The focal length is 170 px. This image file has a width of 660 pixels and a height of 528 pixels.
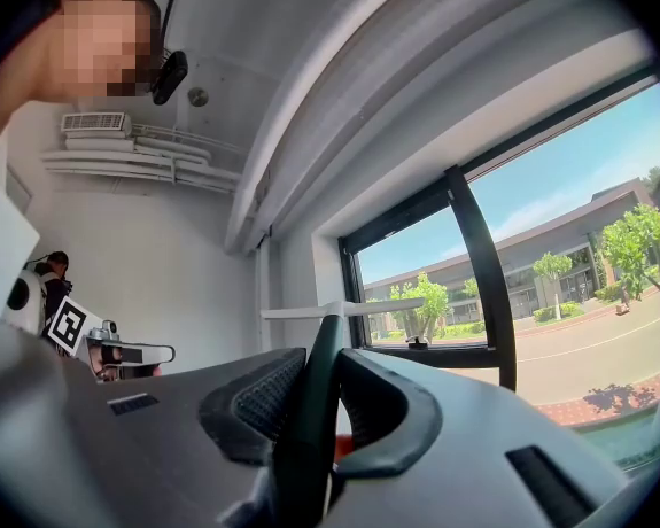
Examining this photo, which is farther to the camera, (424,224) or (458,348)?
(424,224)

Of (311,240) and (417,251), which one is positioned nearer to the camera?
(417,251)

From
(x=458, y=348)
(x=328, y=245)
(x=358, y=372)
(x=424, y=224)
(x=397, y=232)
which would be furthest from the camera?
(x=328, y=245)

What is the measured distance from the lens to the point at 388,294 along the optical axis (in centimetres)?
117.3

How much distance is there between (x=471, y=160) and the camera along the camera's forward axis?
656 mm

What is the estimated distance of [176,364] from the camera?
120.2 cm

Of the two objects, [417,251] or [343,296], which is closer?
[417,251]

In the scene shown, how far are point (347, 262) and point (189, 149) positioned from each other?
6.964ft

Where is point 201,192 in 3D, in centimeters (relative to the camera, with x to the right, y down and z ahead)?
(-164.0, -92.4, 180.6)

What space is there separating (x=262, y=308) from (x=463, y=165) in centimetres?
177.5

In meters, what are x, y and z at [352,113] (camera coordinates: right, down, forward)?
(0.106, -0.654, 0.609)

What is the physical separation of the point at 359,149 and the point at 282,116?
0.464m

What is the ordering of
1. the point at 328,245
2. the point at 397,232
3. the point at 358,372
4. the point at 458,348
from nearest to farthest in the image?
the point at 358,372 → the point at 458,348 → the point at 397,232 → the point at 328,245

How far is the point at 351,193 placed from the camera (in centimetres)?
94.2

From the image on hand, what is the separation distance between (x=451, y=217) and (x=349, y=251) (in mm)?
746

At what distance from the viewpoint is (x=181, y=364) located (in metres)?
1.236

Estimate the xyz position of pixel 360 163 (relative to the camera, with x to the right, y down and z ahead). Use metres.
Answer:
(0.178, -0.564, 0.889)

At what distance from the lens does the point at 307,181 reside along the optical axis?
1091mm

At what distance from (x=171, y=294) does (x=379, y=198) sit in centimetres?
205.9

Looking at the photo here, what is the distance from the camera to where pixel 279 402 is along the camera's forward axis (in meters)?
0.070

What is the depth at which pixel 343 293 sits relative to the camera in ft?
4.260

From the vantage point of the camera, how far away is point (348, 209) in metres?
1.021

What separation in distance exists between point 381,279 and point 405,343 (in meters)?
0.469
